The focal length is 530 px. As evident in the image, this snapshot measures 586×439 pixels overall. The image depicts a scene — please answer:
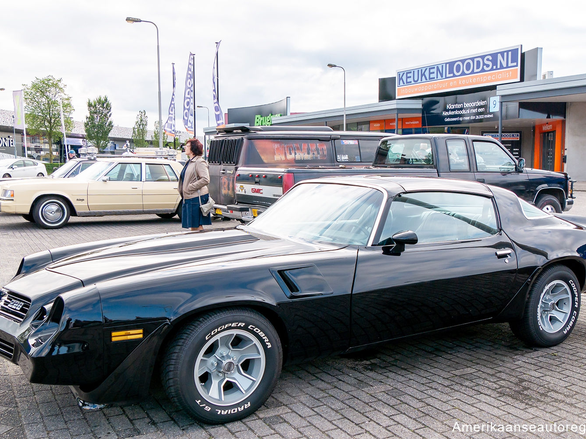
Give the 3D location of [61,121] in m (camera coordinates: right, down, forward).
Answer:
(-21.15, -8.99, 48.74)

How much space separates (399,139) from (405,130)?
28.7 metres

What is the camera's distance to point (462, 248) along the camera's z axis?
395 cm

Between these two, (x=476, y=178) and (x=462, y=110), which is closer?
(x=476, y=178)

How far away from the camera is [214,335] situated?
2.96 meters

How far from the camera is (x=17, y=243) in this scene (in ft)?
32.5

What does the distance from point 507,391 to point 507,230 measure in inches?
52.3

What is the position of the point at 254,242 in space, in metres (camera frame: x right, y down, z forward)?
(-0.28, 0.17, 3.80)

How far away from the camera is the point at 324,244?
3.67 m

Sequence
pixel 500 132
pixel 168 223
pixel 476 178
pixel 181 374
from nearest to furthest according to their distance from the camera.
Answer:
1. pixel 181 374
2. pixel 476 178
3. pixel 168 223
4. pixel 500 132

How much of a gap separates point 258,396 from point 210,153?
9.53 metres

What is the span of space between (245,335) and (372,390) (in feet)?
3.43

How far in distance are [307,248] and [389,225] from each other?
25.0 inches

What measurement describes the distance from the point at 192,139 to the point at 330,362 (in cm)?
544

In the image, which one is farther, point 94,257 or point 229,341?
point 94,257

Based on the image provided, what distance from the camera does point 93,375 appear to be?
2.75 metres

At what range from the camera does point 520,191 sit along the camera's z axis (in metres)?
10.5

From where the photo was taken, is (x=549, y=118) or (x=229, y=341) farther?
(x=549, y=118)

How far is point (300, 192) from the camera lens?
4570 millimetres

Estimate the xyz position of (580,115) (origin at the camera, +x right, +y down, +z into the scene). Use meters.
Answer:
(16.15, -5.81, 29.27)

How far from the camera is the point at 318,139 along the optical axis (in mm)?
12349

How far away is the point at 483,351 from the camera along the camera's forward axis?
4292 millimetres

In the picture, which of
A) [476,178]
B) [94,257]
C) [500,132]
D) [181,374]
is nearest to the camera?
[181,374]
